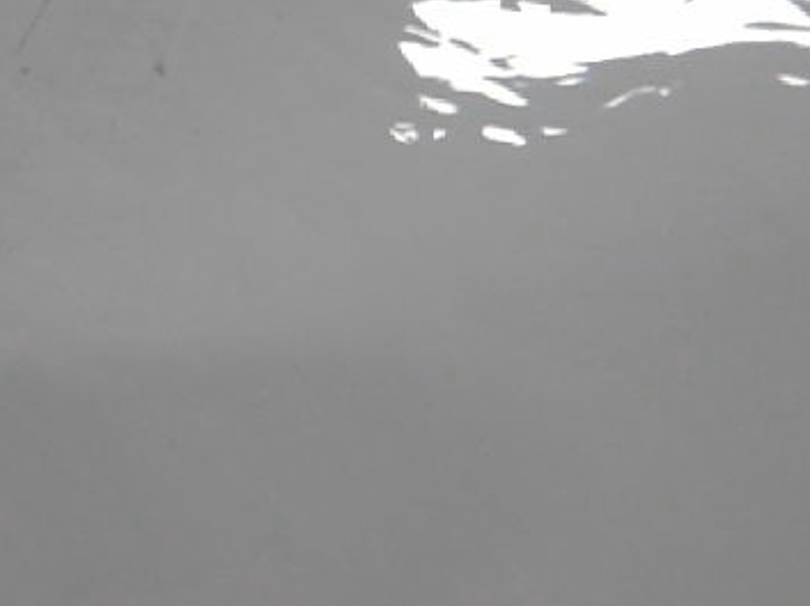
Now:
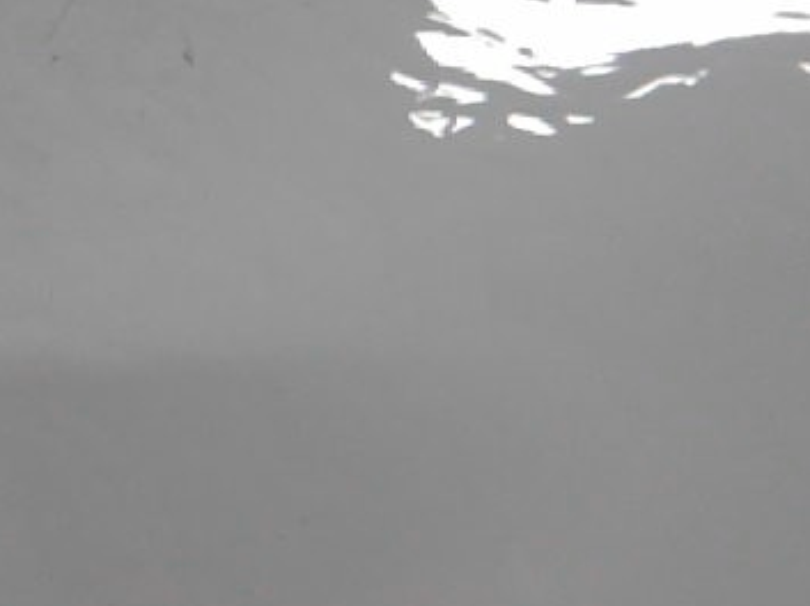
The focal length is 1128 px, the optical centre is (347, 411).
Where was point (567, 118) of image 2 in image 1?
[542, 129]
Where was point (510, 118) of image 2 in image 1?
[485, 129]
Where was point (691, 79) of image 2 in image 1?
[665, 89]
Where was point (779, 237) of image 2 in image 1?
[754, 248]
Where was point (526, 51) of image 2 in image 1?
[500, 62]
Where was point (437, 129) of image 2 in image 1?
[411, 141]
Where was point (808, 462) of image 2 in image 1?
[785, 474]
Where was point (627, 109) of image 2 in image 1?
[602, 119]
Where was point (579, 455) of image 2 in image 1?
[555, 468]
